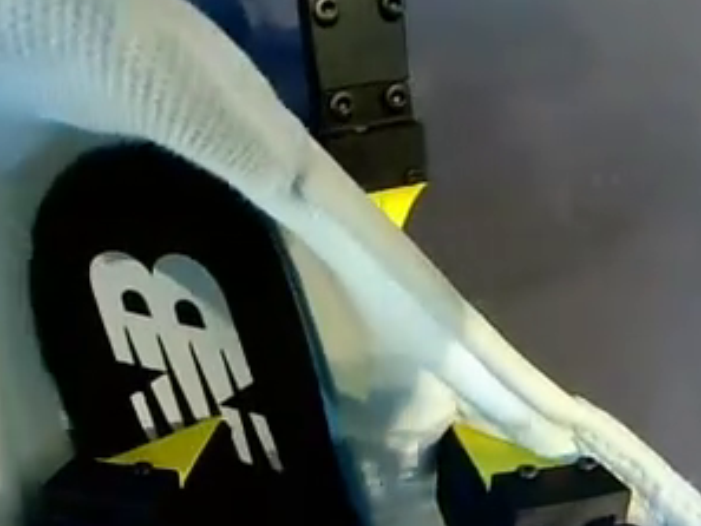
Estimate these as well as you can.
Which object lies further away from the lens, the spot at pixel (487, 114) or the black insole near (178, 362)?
The spot at pixel (487, 114), it's more distant.
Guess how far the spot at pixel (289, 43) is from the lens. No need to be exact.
16 cm from the camera.
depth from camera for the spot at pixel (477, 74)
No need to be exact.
That's 17 cm.
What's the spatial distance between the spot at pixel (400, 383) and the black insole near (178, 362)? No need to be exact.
Around 5 cm.
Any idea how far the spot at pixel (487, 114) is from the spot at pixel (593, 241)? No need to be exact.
Around 6 cm, point to point.
